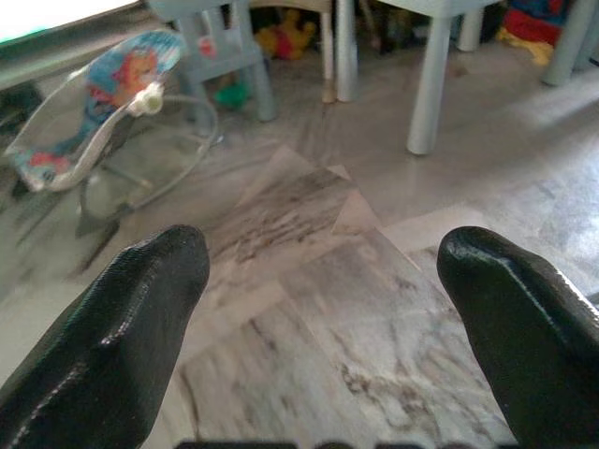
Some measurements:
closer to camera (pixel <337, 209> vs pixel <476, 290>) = Pixel <476, 290>.
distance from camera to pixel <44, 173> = 107.0 cm.
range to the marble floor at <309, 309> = 90.2 cm.
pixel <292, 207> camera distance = 113.3 cm.
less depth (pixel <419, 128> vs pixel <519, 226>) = Pixel <519, 226>.
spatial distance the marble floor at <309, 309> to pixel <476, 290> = 83.9 cm.
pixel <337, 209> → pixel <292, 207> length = 13.4 cm.
